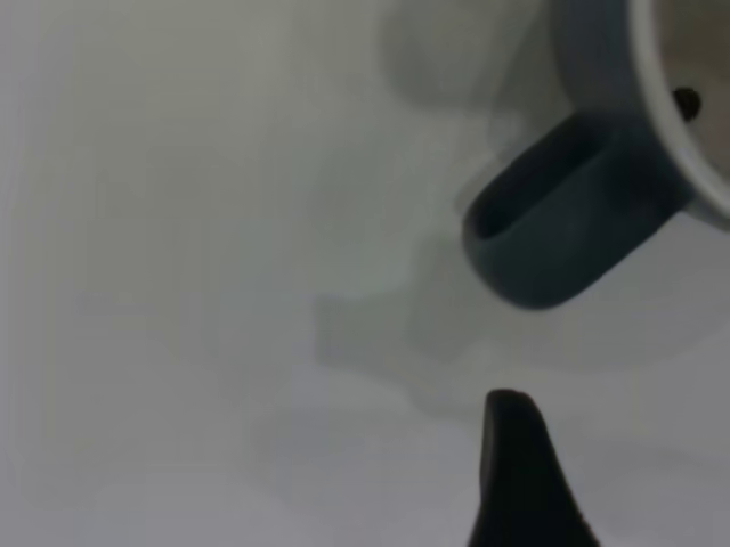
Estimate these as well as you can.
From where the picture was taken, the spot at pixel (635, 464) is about 0.230 metres away.
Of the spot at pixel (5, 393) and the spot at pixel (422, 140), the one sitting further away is the spot at pixel (5, 393).
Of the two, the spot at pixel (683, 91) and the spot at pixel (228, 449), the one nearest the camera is the spot at pixel (683, 91).
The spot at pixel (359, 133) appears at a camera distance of 0.217 metres.
